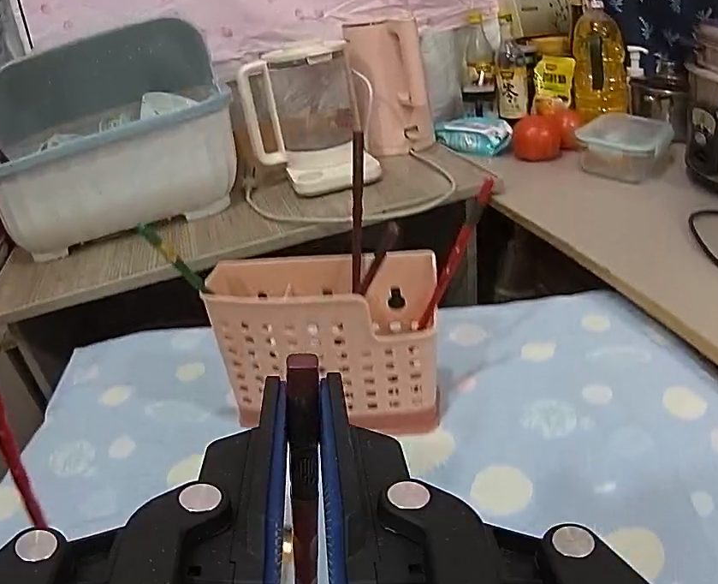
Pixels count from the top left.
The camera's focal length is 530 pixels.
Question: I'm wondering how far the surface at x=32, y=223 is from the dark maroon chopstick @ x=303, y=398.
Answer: Measured point to point, the dark maroon chopstick @ x=303, y=398 and the surface at x=32, y=223 are 29.4 inches apart.

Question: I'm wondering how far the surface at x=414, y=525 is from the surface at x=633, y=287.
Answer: Measured point to point, the surface at x=633, y=287 and the surface at x=414, y=525 are 21.8 inches apart.

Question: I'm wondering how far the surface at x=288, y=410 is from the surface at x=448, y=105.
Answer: Measured point to point, the surface at x=448, y=105 and the surface at x=288, y=410 are 43.7 inches apart.

